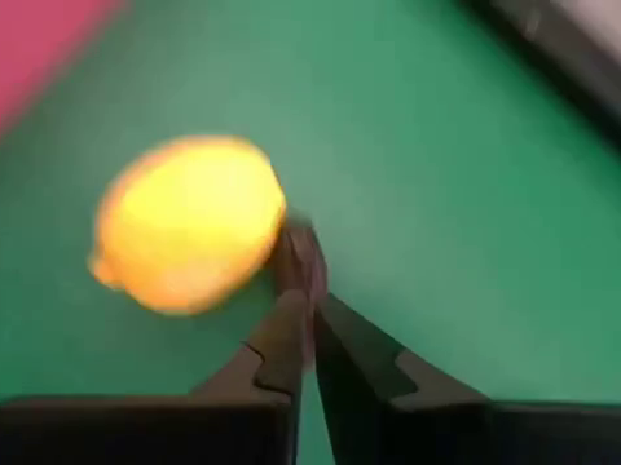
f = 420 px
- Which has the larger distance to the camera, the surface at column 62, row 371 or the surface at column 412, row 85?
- The surface at column 412, row 85.
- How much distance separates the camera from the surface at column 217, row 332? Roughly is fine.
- 17 centimeters.
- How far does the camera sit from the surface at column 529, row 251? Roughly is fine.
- 19 centimeters.
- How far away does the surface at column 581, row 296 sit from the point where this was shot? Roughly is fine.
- 19 centimeters.
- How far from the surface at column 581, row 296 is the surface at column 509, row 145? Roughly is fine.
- 7 centimeters.
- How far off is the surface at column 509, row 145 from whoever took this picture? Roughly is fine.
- 19 centimeters.
